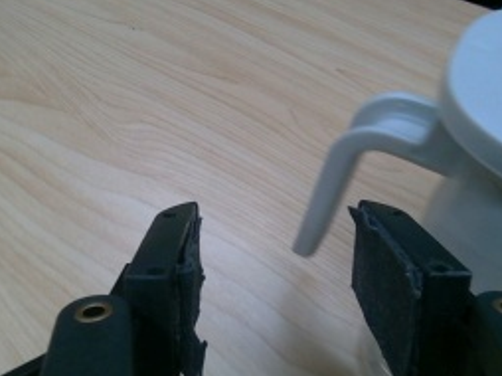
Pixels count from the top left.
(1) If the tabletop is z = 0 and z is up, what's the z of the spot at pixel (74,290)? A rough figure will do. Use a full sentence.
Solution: The spot at pixel (74,290) is 0.00 meters above the tabletop.
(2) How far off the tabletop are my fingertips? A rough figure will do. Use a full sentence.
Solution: The fingertips are 0.08 meters off the tabletop.
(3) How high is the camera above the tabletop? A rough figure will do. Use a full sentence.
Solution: The camera is 0.17 meters above the tabletop.
